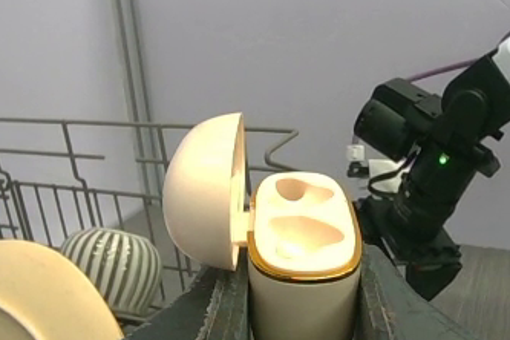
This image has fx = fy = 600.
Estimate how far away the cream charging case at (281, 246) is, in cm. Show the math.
Physical size ≈ 5.2 cm
Opposite edges: (191, 129), (351, 337)
Size in pixels = √((351 - 191)² + (337 - 129)²) = 262 px
Distance from the camera = focal length × physical size / size in pixels = 600 × 5.2 / 262 = 11.9 cm
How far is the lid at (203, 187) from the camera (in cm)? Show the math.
Physical size ≈ 2.8 cm
Opposite edges: (202, 124), (206, 264)
Size in pixels = √((206 - 202)² + (264 - 124)²) = 140 px
Distance from the camera = focal length × physical size / size in pixels = 600 × 2.8 / 140 = 12.0 cm
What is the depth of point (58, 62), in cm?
84.4
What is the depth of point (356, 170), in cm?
66.9
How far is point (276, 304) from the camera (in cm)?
11.3
